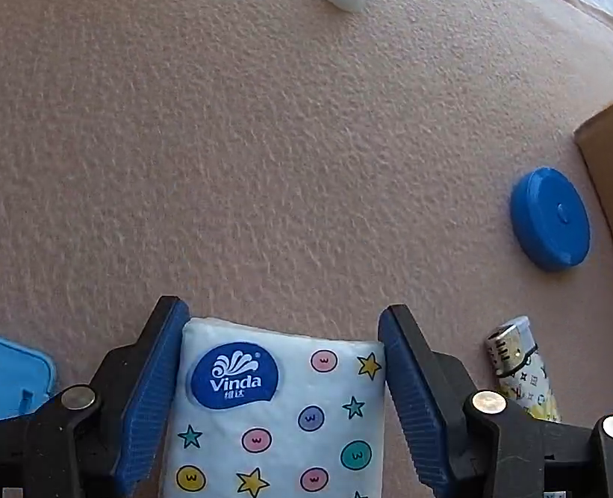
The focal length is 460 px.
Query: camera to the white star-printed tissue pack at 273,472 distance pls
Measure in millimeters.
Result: 98 millimeters.
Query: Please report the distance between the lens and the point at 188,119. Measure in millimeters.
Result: 146 millimeters.
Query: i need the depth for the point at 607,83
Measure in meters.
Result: 0.295 meters.
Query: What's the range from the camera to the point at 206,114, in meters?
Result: 0.149 meters.
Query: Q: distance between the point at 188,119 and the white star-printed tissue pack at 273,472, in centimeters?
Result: 11.1 centimeters.
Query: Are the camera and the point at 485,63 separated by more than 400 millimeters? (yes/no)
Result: No.
